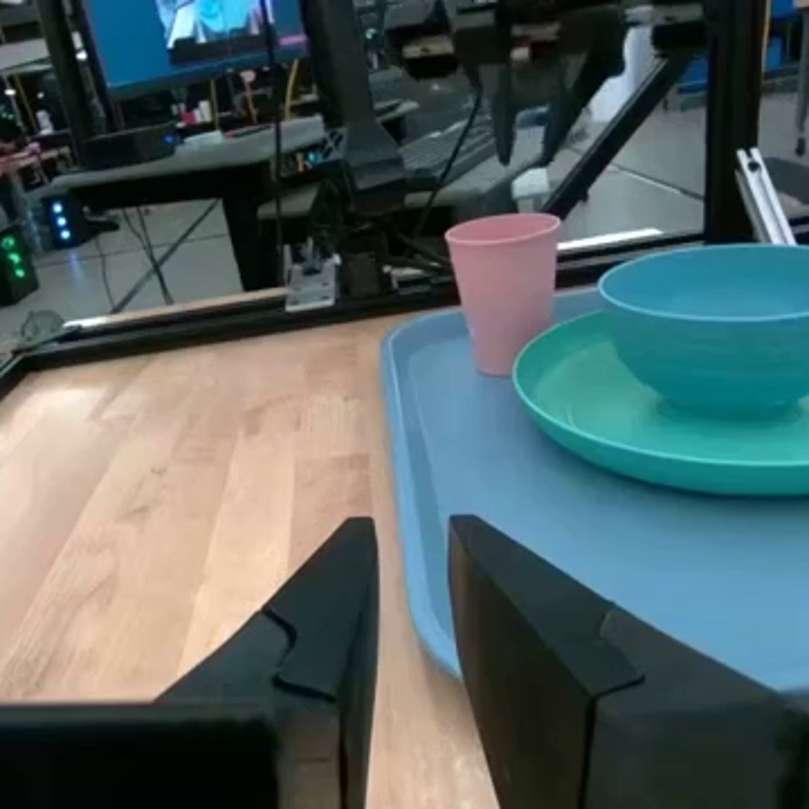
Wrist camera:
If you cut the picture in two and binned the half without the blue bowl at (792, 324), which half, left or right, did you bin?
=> left
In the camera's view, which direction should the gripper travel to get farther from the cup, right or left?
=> left
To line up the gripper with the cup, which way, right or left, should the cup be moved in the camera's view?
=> left
